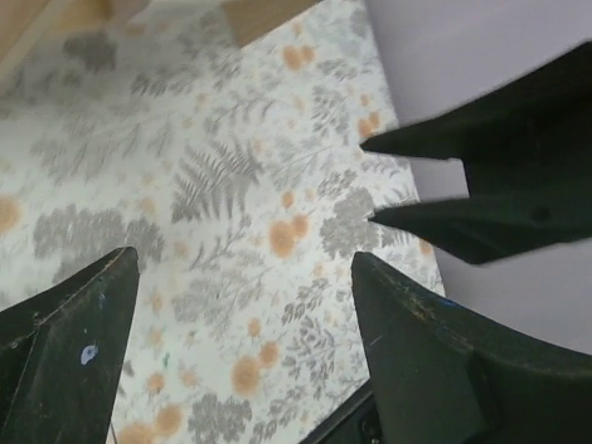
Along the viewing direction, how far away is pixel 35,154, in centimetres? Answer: approx. 41.4 centimetres
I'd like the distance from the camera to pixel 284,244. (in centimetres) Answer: approx. 63.2 centimetres
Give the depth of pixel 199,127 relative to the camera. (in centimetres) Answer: approx. 55.7 centimetres
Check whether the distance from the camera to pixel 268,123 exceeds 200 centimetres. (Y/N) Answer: N
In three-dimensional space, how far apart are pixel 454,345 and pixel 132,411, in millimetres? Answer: approx. 437 millimetres
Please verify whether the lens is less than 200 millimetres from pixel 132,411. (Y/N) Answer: N
